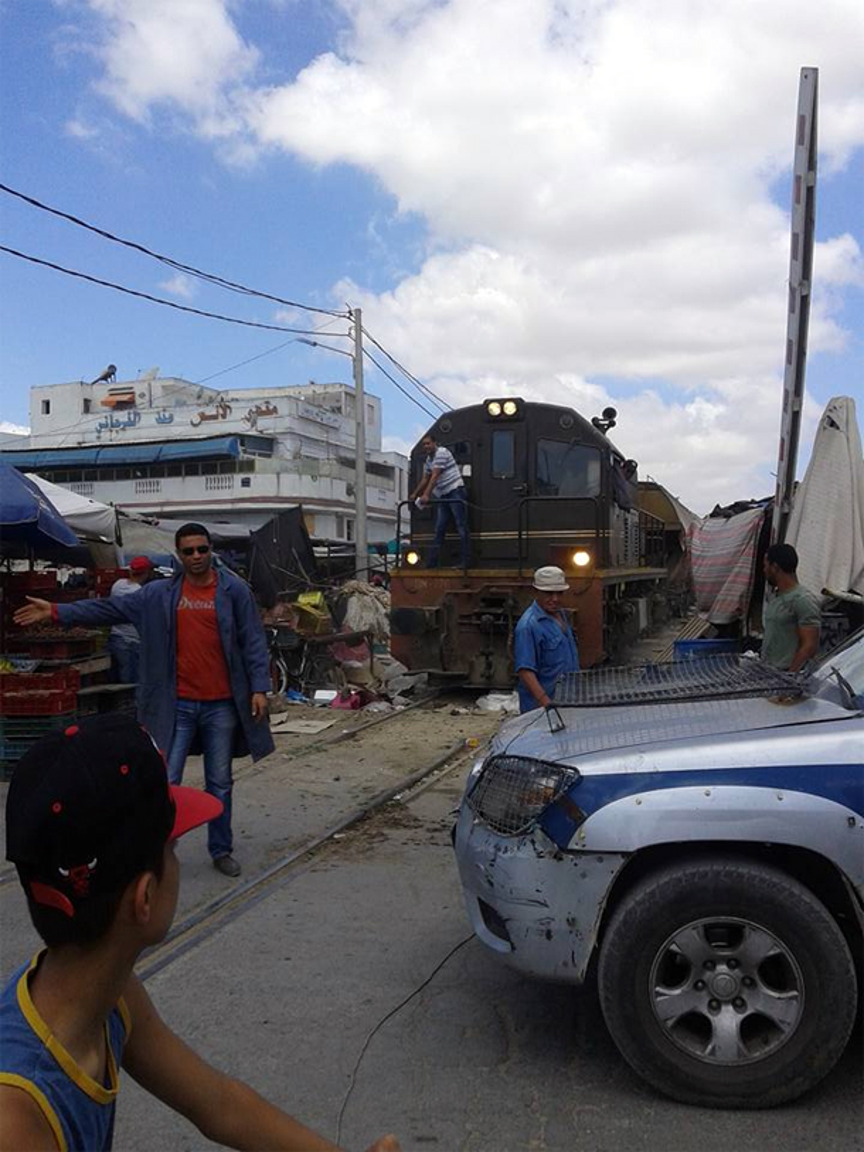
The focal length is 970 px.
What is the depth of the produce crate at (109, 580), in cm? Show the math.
Opposite edges: (93, 574), (127, 574)
Physical size ≈ 35.7 cm
Size in pixels = 127 − 93 = 34 px
Distance = focal length × physical size / size in pixels = 970 × 35.7 / 34 = 1018.5 cm
